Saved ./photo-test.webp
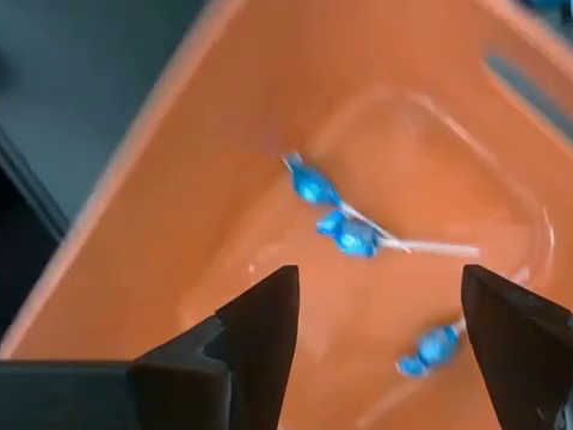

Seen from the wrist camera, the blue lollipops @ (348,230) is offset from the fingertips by 0.007 metres left.
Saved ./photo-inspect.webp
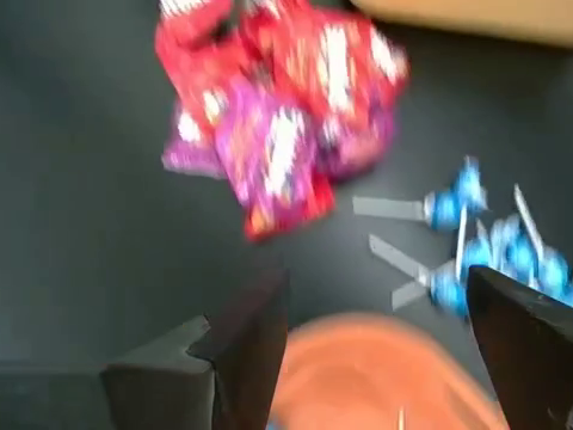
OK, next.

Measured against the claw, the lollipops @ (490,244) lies right.
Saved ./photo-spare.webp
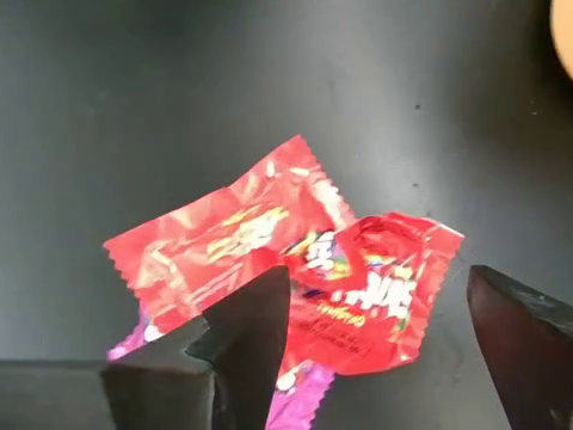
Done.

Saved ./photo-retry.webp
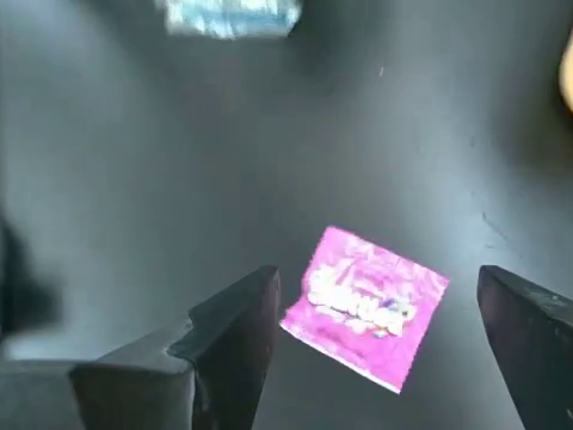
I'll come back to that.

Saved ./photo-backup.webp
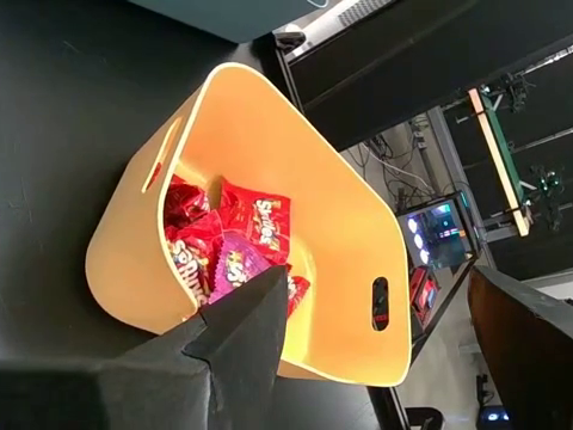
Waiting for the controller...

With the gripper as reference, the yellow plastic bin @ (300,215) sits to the left.
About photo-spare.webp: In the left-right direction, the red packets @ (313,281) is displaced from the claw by 0.021 metres left.
